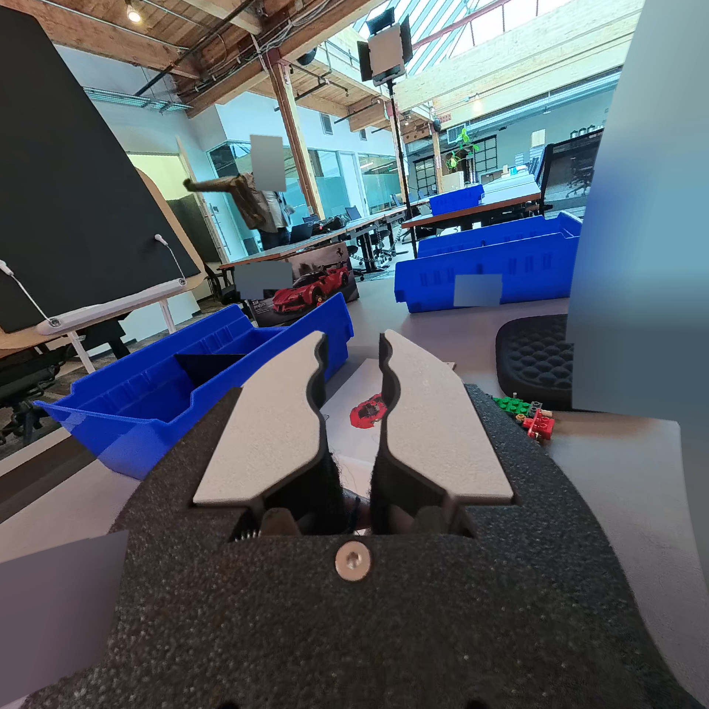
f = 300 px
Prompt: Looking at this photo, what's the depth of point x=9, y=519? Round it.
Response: roughly 30cm

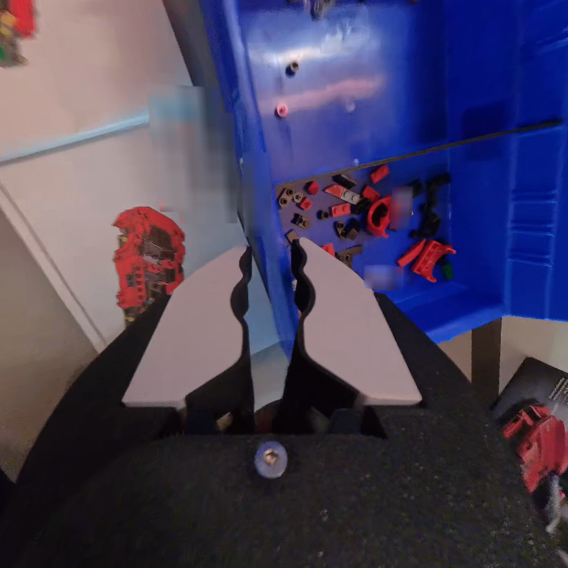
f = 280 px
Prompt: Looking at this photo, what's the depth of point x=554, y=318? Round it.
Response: roughly 21cm

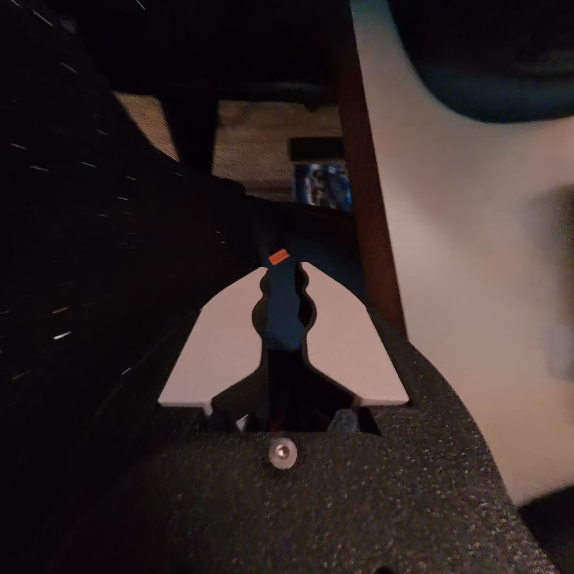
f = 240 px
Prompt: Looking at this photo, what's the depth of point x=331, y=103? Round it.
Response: roughly 18cm

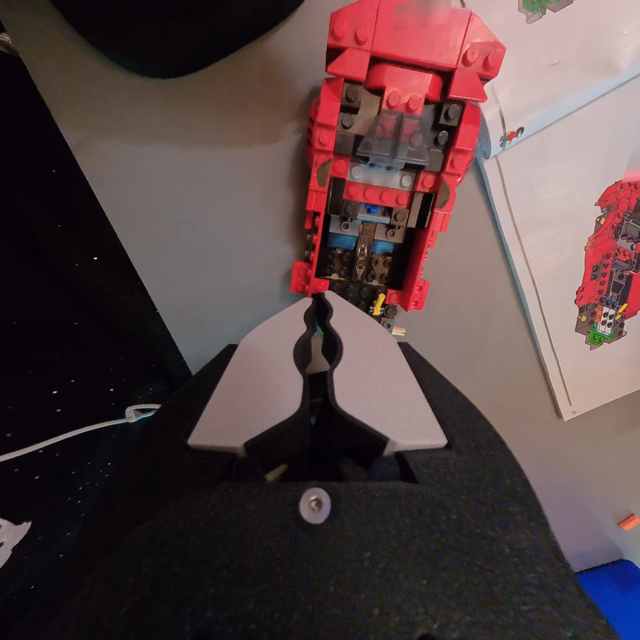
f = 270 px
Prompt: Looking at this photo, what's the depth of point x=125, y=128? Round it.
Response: roughly 13cm

